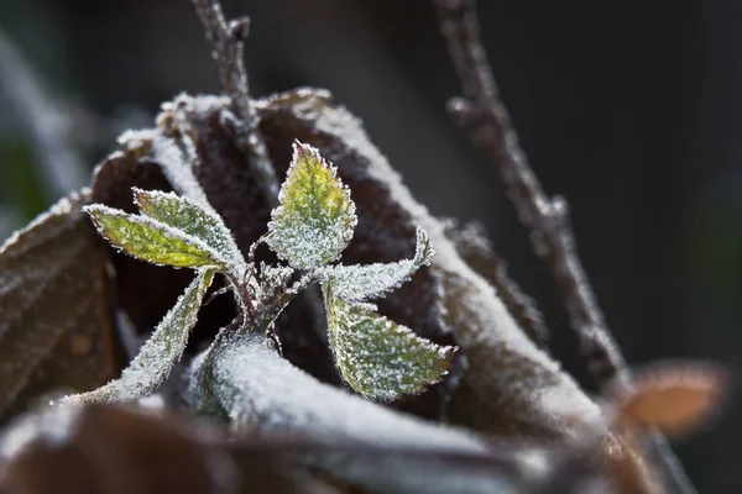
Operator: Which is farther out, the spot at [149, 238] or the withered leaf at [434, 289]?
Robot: The withered leaf at [434, 289] is the farther one.
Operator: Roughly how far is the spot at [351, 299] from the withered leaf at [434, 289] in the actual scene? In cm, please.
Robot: Roughly 3cm.
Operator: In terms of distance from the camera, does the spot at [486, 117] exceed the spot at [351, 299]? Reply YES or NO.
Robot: YES
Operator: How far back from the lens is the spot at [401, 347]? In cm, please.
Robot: It's roughly 14cm from the lens.
